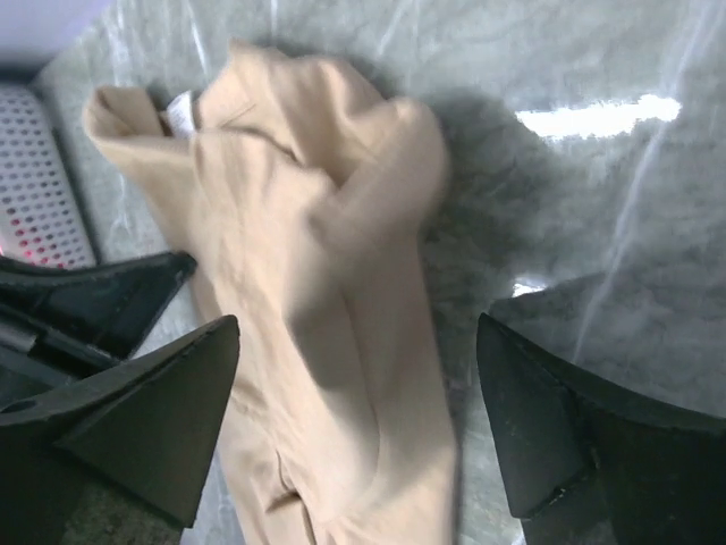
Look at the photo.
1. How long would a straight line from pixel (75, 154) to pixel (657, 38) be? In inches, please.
21.2in
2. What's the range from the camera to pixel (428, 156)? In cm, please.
12.6cm
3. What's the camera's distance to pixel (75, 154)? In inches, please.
18.5in
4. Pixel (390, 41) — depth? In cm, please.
14.1cm
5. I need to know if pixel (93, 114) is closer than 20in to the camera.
yes
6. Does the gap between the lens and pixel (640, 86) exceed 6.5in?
no
